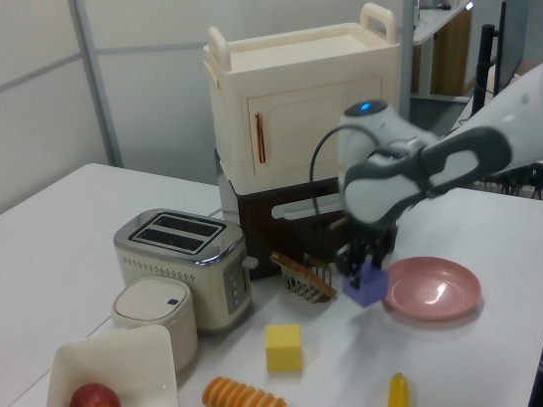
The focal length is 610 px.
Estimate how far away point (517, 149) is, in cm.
70.0
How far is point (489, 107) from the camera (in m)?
0.717
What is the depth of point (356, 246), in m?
1.054
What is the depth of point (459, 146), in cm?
72.5
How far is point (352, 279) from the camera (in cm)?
109.9
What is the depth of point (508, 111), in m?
0.695
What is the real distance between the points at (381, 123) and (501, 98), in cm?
21.2
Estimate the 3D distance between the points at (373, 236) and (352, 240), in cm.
3.8
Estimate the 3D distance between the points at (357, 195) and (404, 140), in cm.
12.0
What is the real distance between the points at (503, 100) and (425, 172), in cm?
12.4
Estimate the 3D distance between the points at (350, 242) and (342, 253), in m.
0.024
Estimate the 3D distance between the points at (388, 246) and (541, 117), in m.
0.470
